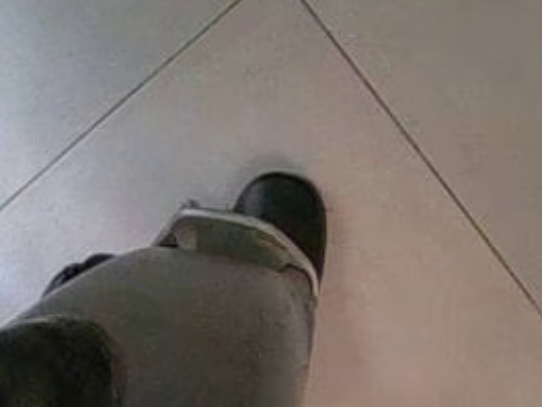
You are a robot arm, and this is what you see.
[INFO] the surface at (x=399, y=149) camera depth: 22 inches
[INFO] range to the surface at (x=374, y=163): 22 inches
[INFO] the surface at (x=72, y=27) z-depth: 23 inches
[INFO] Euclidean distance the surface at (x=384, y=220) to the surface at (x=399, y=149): 2 inches
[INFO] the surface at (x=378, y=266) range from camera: 22 inches
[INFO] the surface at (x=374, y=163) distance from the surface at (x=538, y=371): 7 inches
